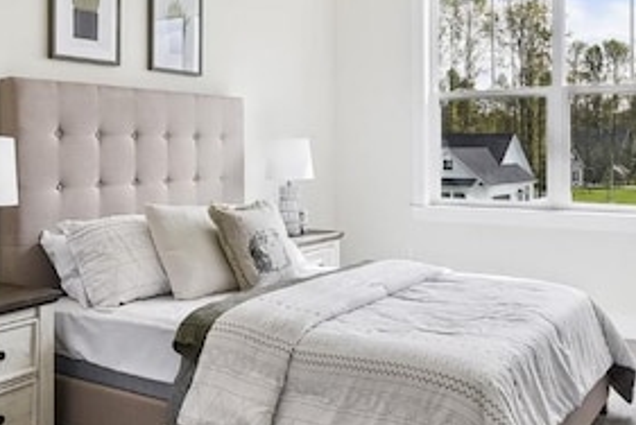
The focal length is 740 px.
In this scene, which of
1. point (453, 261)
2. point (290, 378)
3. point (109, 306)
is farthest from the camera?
point (453, 261)

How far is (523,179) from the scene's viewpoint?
201 inches

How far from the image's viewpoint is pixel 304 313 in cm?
261

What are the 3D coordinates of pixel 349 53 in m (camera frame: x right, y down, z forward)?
(0.24, -1.21, 5.52)

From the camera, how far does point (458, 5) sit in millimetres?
5228

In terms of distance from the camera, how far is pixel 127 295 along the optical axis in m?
3.03

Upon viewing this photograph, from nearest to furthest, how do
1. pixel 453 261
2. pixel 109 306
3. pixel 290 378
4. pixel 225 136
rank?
pixel 290 378 → pixel 109 306 → pixel 225 136 → pixel 453 261

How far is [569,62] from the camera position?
4.88 meters

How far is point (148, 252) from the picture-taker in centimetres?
321

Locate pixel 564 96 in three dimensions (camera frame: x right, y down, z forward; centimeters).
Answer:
(161, -77, 490)

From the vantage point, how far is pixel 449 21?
528cm

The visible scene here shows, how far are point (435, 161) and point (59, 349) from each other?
10.5ft

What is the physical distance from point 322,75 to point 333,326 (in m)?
3.20

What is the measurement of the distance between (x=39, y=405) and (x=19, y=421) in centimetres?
10

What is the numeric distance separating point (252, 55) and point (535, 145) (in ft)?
6.51

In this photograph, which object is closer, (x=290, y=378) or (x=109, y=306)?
(x=290, y=378)

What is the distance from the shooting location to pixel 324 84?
547 cm

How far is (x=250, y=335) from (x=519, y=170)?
313 centimetres

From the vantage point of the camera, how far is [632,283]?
4690 mm

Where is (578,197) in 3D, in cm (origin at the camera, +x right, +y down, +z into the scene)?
(169, -11, 493)

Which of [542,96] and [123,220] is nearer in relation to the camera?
[123,220]

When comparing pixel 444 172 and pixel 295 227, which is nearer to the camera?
pixel 295 227

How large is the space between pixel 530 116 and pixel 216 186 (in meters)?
2.21
